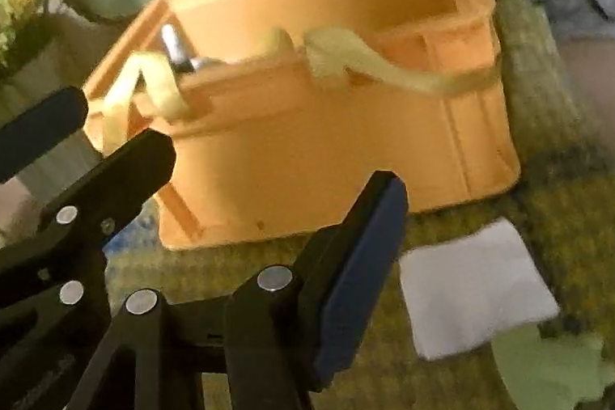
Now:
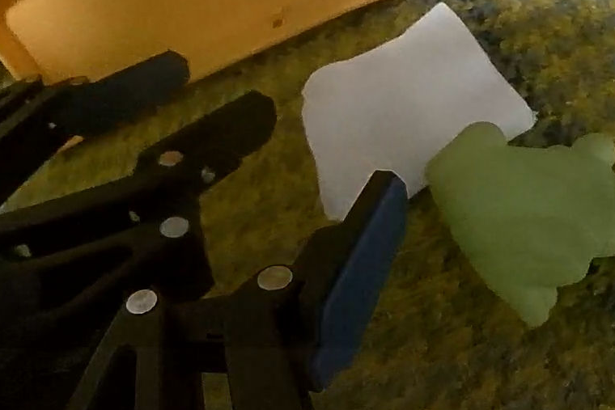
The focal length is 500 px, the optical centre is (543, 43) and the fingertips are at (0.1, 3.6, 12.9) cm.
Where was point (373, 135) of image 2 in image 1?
[450, 305]
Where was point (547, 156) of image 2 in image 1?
[562, 345]
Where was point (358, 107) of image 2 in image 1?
[440, 283]
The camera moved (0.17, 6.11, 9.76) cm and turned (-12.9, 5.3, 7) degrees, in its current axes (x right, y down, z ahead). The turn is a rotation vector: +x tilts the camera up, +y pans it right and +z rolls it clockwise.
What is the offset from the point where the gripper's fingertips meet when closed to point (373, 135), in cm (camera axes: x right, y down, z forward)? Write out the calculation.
In image 1: (450, 305)
Lens distortion: large, but it mostly cancels out here
Corrected for the turn = (450, 305) rotated by (12.9, -5.3, -7) degrees = (436, 189)
Shift in x = 436 - 373 = 63 px
Pixels from centre = 436 - 543 = -107 px
Depth = (focal length * move right - pixels from centre * move ahead) / shift = (500 * 0.17 - (-107) * 9.76) / 63 = (85 - (-1044.32)) / 63 = 1129.32 / 63 = 17.9 cm
Right of the camera: about -6.4 cm
Down from the camera: about 3.5 cm
From the fingertips = (right, down, depth) - fingertips = (-6.4, 3.5, 17.9) - (0.1, 3.6, 12.9) = (-6.5, -0.1, 5.0) cm
Is that point where the fingertips would close? no
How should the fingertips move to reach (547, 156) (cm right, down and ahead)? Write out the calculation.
In image 1: (562, 345)
Lens distortion: too large to triangulate
Depth by eye: about 12.7 cm
Right of the camera = (x - centre x) * depth / focal length = (547 - 543) * 12.7 / 500 = 0.1 cm
Down from the camera = (y - centre y) * depth / focal length = (156 - 43) * 12.7 / 500 = 2.9 cm
From the fingertips = (right, down, depth) - fingertips = (0.1, 2.9, 12.7) - (0.1, 3.6, 12.9) = (0.0, -0.7, -0.2) cm
Is that point where the fingertips would close? yes
